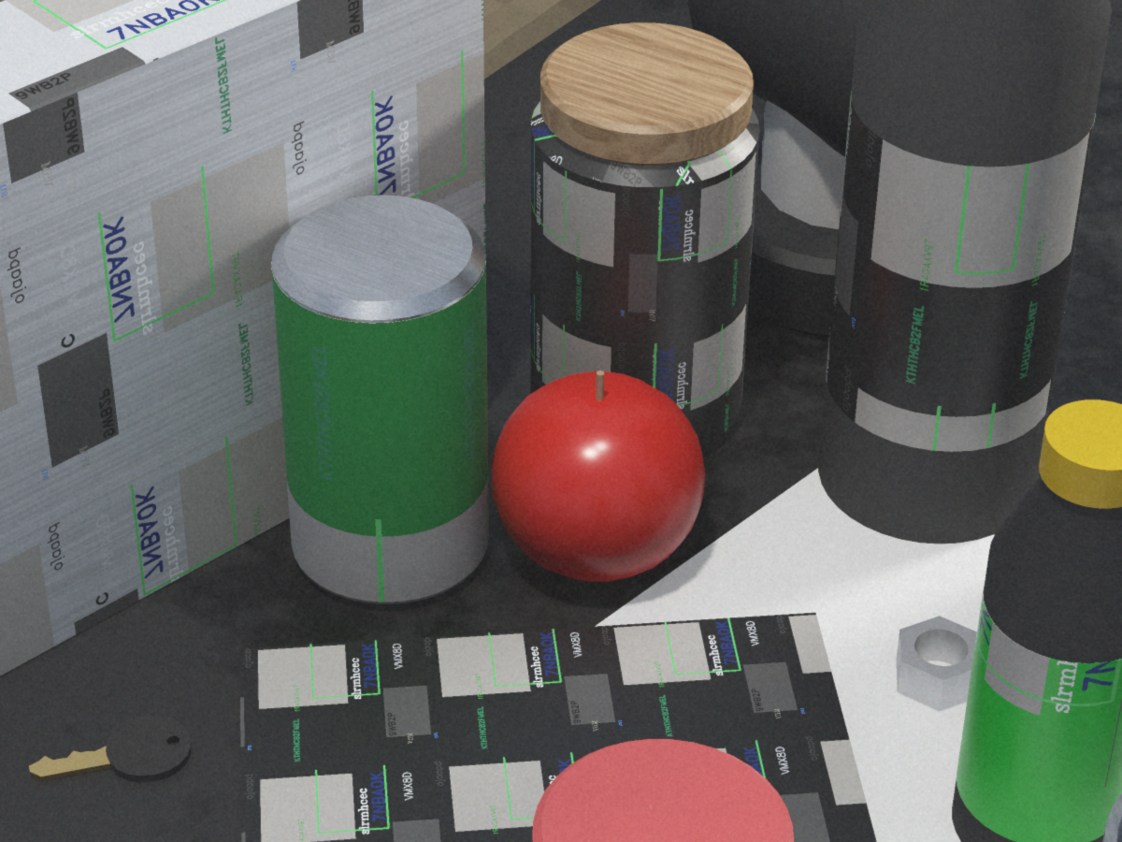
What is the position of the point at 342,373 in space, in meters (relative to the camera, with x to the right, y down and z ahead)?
(-0.066, -0.014, 0.797)

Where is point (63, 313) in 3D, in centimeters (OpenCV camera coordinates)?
(-14.7, -3.2, 77.6)

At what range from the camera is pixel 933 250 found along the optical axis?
0.812 meters

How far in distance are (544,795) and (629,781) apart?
0.020m

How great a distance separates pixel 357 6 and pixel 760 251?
0.223 meters

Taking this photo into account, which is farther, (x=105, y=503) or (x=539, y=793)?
(x=105, y=503)

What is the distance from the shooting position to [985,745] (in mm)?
746

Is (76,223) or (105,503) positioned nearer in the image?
(76,223)

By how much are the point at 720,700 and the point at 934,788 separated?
0.229 feet

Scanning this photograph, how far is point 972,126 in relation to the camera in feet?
2.566

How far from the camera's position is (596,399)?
0.838m

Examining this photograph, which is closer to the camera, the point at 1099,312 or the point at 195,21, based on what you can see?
the point at 195,21

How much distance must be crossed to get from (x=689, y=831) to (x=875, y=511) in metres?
0.293

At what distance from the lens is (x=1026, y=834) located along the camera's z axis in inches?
29.65

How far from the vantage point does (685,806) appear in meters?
0.614

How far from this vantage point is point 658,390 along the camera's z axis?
85.6 centimetres

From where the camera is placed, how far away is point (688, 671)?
0.813 meters
